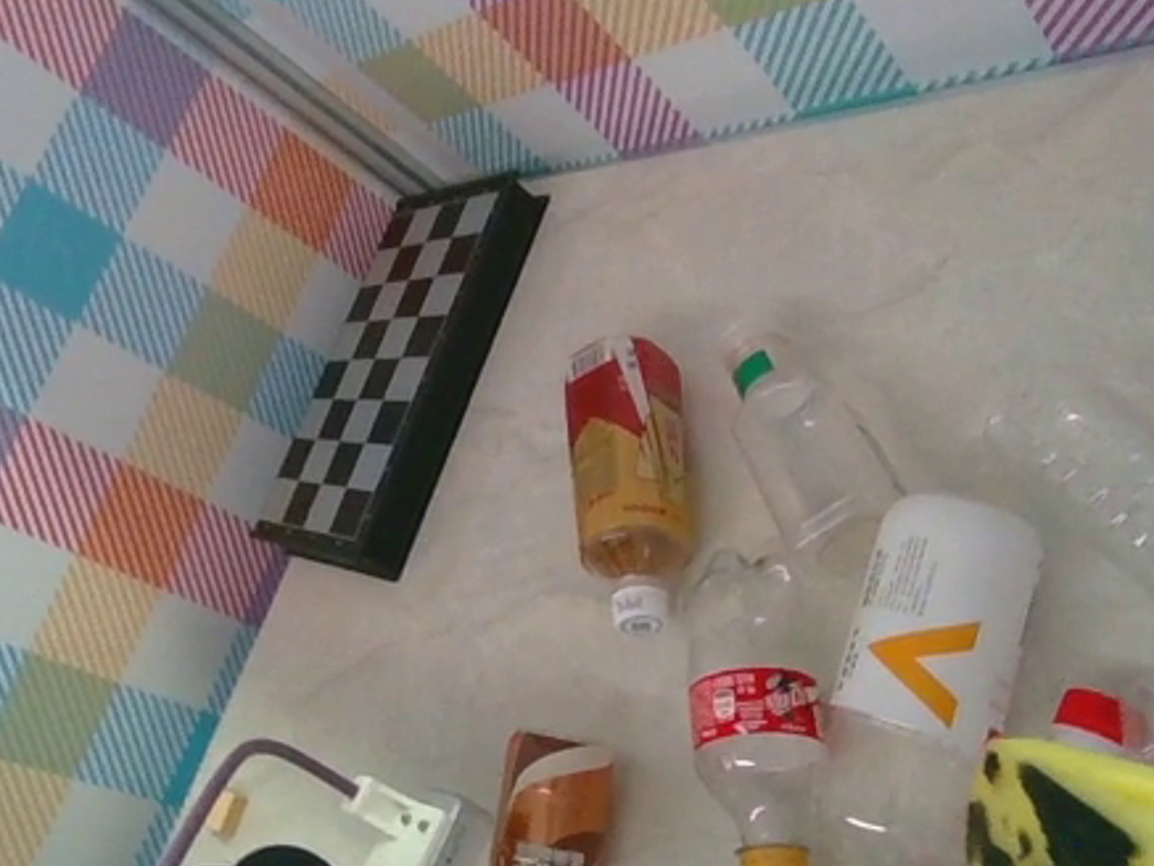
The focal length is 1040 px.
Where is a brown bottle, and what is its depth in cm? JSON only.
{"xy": [555, 801], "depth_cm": 53.1}
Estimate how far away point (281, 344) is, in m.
0.988
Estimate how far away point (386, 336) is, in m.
0.905
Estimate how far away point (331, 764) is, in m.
0.762
